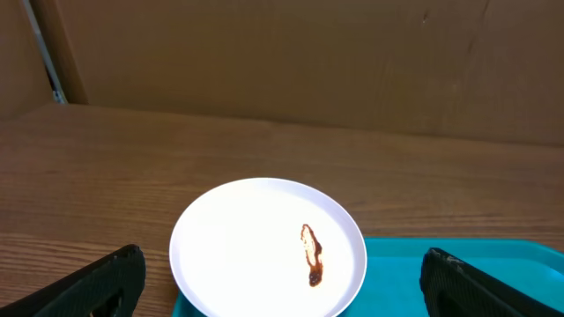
Say the depth of the spot at (295, 269). -> About 285 millimeters from the camera.
Which is the more faraway one, the spot at (137, 150) or the spot at (277, 277)? -> The spot at (137, 150).
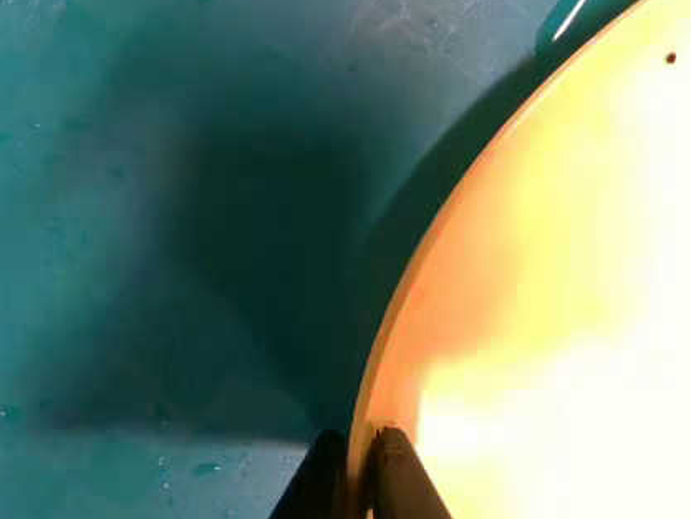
Say the depth of the spot at (453, 83). -> About 86 millimeters from the camera.
